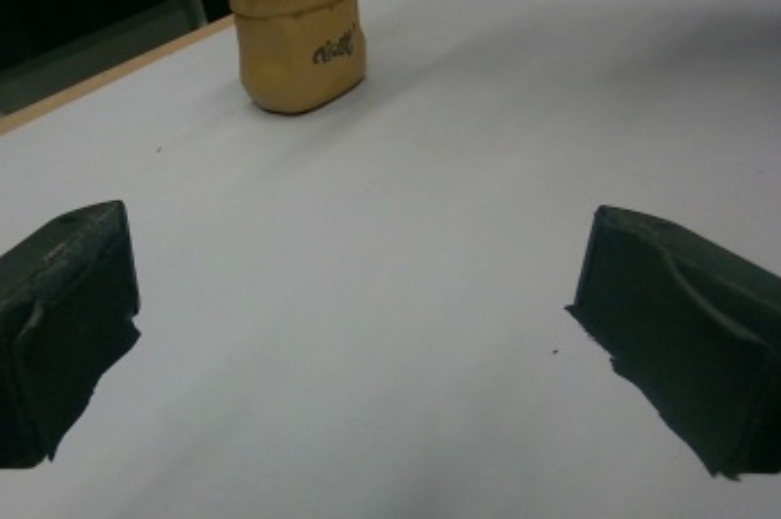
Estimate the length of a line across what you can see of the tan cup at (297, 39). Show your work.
Real size: about 7.6 cm
Edge pixels: (239, 47), (361, 31)
Apparent size = sqrt((361 - 239)^2 + (47 - 31)^2) = 123 px
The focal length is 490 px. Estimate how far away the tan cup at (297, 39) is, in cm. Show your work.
Distance from the camera = focal length * real size / apparent size = 490 * 7.6 / 123 = 30.3 cm
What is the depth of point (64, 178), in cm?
30.4
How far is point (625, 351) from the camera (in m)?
0.08
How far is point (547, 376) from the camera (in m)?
0.15
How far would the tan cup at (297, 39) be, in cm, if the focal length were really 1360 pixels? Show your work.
Distance from the camera = focal length * real size / apparent size = 1360 * 7.6 / 123 = 84.0 cm
